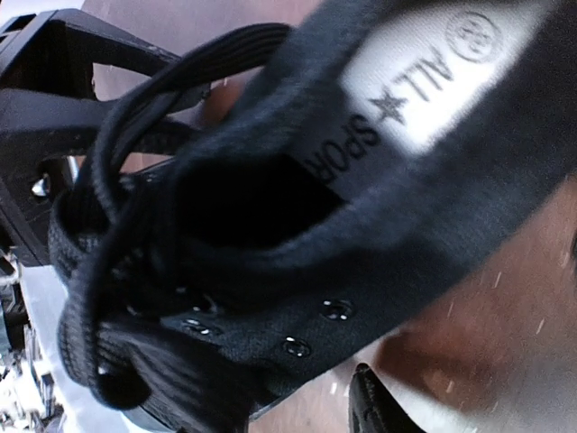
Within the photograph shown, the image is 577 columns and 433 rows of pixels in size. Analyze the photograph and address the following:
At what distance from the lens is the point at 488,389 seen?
0.08 meters

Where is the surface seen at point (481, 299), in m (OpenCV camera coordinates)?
(0.058, 0.026, 0.080)

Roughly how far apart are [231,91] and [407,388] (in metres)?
0.14

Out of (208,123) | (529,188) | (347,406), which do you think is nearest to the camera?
(529,188)

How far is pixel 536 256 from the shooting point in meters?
0.07

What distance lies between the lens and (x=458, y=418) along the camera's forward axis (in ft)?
0.27

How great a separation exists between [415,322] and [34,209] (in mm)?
131

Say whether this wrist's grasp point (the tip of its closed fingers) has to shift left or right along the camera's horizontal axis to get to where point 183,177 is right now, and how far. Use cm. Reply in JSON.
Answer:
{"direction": "left", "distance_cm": 3.0}

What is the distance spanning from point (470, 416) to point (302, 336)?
7.1 centimetres

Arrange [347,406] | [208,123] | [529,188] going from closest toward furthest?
1. [529,188]
2. [347,406]
3. [208,123]

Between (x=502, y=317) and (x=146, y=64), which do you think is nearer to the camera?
(x=502, y=317)

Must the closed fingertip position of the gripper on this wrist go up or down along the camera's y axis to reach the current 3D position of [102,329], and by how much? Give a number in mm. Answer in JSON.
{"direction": "up", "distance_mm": 30}

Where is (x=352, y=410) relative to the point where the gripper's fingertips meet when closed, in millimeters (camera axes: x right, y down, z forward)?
(17, 7, -11)

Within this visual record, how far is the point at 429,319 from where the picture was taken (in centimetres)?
8.9

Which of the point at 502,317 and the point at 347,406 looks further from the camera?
the point at 347,406

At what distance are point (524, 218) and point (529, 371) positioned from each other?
0.05m

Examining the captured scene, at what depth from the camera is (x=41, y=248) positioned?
0.08m

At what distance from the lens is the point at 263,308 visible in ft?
0.25

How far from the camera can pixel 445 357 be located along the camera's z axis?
8.6 centimetres

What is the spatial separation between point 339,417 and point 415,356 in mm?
45

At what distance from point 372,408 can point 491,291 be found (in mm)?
50

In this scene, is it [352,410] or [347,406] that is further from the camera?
[347,406]

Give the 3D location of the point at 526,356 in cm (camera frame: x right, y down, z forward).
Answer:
(7.5, 4.5, 7.0)

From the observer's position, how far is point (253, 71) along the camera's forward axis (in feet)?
0.39

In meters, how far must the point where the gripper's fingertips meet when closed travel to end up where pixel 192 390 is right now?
0.05

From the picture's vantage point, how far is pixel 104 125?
0.07 metres

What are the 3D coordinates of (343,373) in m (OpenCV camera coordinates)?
(0.019, 0.061, 0.106)
